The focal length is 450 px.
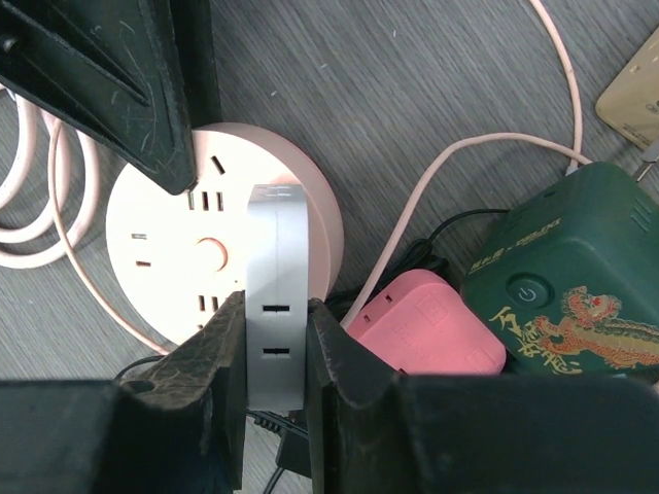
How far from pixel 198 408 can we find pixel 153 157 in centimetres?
11.8

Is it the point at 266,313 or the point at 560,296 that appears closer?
the point at 266,313

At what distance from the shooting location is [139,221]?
178 mm

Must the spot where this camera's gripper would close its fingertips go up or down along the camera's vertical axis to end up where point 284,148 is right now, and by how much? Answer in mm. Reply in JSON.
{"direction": "up", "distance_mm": 58}

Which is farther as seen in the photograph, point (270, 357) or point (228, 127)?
point (228, 127)

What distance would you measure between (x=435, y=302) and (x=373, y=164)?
0.238 ft

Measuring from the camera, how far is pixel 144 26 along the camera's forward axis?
0.131 meters

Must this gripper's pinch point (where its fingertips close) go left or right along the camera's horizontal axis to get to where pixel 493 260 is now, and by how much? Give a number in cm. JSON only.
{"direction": "right", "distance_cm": 7.8}

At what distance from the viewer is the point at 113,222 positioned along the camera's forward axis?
181mm

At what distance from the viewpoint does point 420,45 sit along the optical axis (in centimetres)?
21.4

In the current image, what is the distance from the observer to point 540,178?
21.7 cm

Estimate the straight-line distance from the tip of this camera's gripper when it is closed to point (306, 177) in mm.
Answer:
53

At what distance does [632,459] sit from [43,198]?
10.13 inches

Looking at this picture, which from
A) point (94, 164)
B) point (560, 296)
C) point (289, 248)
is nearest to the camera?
point (289, 248)

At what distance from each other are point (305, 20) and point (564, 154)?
0.137m

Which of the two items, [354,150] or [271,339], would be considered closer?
[271,339]

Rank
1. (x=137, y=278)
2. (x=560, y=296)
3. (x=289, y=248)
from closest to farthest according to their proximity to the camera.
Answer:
(x=289, y=248) < (x=560, y=296) < (x=137, y=278)

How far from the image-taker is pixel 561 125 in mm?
216

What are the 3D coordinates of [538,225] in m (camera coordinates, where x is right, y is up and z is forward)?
(0.073, 0.007, 0.164)

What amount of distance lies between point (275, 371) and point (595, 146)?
0.185m

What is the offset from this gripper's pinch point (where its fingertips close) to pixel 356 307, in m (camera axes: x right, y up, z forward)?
(0.030, -0.007, 0.054)

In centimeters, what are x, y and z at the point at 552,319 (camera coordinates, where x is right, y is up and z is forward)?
(7.7, -2.5, 16.3)

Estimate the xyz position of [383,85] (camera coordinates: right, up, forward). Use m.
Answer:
(0.025, 0.076, 0.215)

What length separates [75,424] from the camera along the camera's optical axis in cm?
3.2

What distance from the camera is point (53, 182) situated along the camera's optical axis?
0.201 meters

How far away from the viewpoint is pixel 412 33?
21.4 centimetres

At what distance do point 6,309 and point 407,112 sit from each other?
0.765 feet
